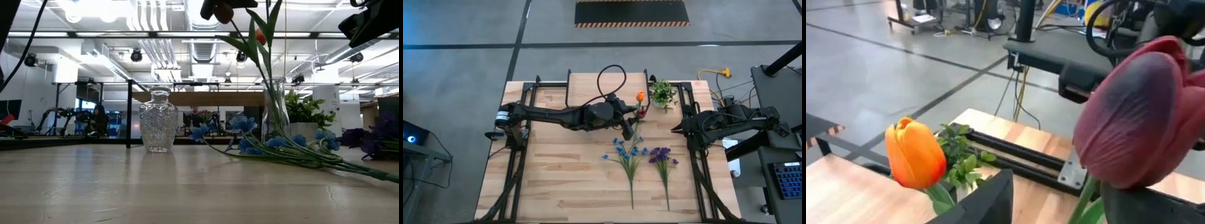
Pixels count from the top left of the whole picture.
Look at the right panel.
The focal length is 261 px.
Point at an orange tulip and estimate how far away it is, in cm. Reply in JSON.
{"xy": [913, 152], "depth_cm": 15.3}
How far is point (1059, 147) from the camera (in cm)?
63.3
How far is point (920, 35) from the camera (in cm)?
369.8
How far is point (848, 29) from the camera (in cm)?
358.0
